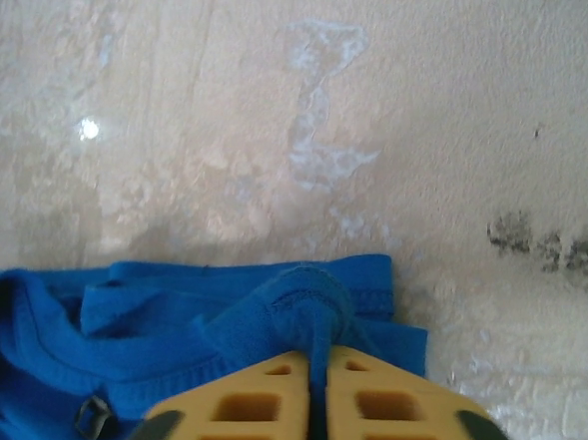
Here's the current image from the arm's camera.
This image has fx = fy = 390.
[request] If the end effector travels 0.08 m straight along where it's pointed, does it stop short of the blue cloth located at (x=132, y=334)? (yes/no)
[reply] No
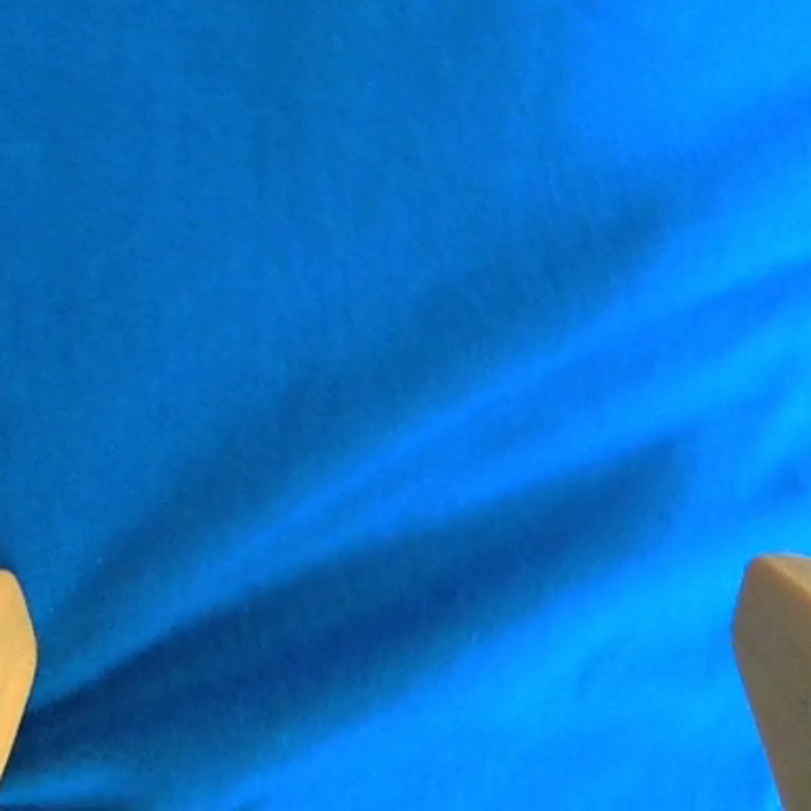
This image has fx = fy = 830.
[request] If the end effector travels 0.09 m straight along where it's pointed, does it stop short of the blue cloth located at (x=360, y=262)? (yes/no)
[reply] No
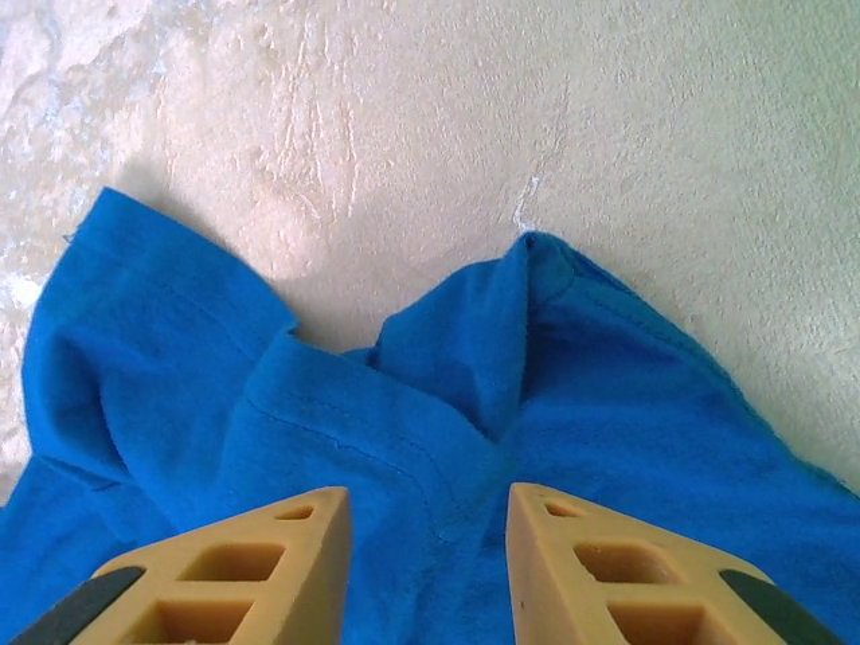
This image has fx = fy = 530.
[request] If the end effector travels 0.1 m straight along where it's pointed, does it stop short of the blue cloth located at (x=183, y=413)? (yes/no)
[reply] No
